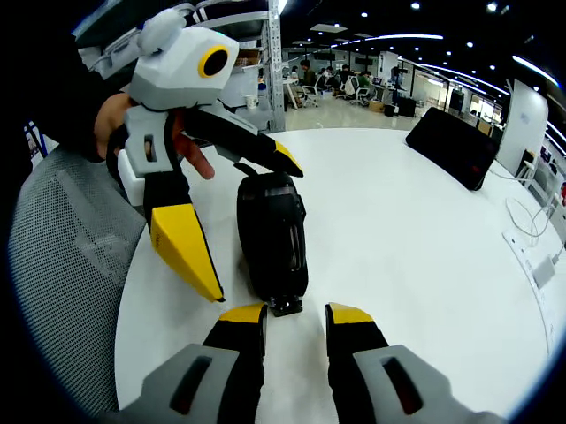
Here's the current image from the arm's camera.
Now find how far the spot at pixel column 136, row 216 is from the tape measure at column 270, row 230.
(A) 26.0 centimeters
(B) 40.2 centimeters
A
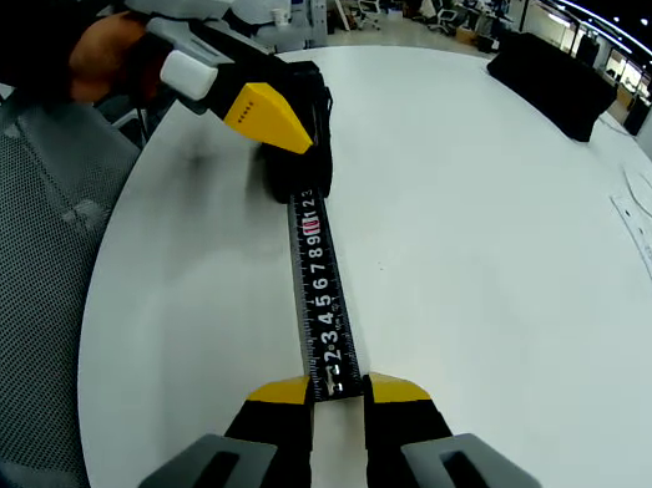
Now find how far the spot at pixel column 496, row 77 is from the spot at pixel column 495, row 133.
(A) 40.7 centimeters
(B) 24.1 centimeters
B
